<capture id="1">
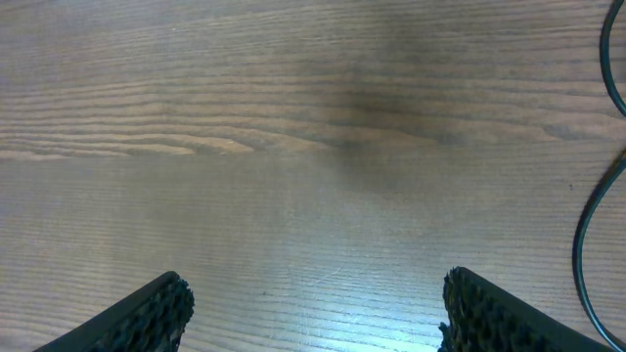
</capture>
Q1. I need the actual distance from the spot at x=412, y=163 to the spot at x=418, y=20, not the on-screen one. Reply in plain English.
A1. From the spot at x=412, y=163 to the spot at x=418, y=20 it is 0.128 metres.

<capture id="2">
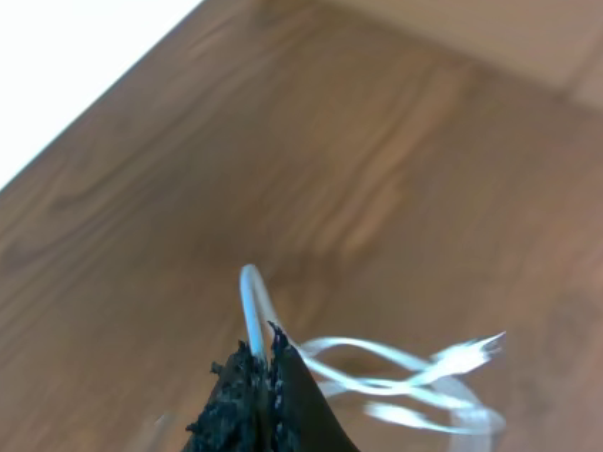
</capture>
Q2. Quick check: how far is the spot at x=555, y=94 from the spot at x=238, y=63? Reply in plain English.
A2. The actual distance between the spot at x=555, y=94 and the spot at x=238, y=63 is close to 0.329 metres.

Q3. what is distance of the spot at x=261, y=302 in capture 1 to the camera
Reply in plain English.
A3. Measured from the camera, the spot at x=261, y=302 in capture 1 is 0.272 metres away.

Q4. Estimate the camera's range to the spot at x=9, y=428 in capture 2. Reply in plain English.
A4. Relative to the camera, the spot at x=9, y=428 in capture 2 sits at a depth of 0.366 metres.

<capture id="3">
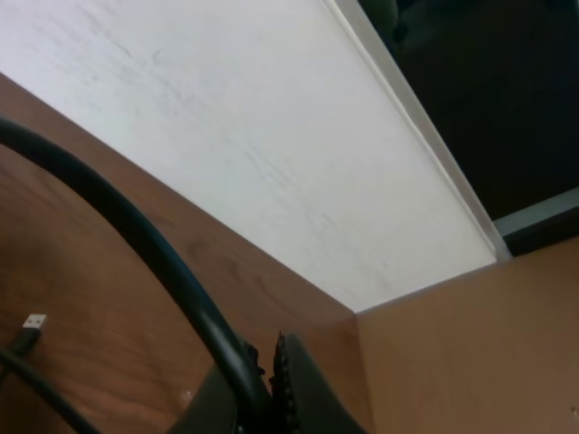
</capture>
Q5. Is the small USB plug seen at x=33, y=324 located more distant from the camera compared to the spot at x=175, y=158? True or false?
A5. false

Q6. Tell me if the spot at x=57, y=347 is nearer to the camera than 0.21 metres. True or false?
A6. false

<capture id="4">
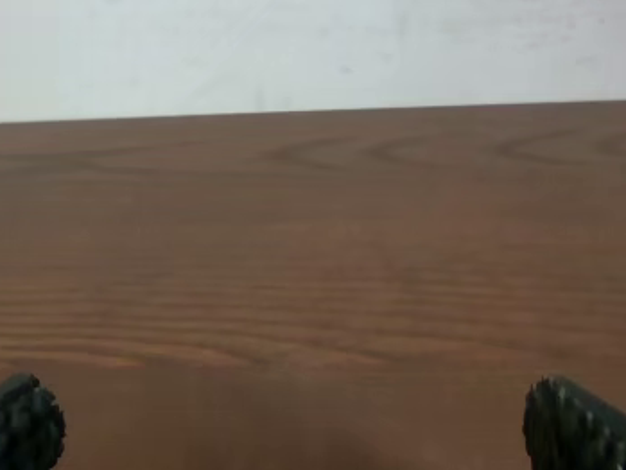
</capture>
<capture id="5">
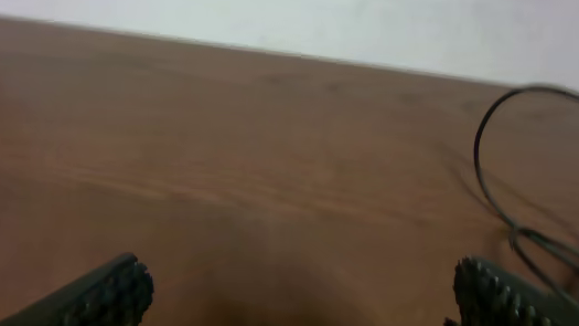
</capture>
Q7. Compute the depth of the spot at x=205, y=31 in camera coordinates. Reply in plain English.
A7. The spot at x=205, y=31 appears at a camera distance of 0.573 metres.

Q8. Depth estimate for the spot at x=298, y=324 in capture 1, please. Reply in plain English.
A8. The distance between the lens and the spot at x=298, y=324 in capture 1 is 0.263 metres.

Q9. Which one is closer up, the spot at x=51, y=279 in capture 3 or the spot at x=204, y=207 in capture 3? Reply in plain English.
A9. Comparing the spot at x=51, y=279 in capture 3 and the spot at x=204, y=207 in capture 3, the smaller distance from the camera belongs to the spot at x=51, y=279 in capture 3.

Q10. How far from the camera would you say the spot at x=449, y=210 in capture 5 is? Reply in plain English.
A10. The range from the camera to the spot at x=449, y=210 in capture 5 is 0.343 metres.

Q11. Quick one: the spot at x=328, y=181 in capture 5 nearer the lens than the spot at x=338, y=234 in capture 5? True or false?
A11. false

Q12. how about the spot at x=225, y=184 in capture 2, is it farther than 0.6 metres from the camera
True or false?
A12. false

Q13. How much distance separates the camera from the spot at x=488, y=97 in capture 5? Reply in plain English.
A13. From the lens, the spot at x=488, y=97 in capture 5 is about 0.545 metres away.

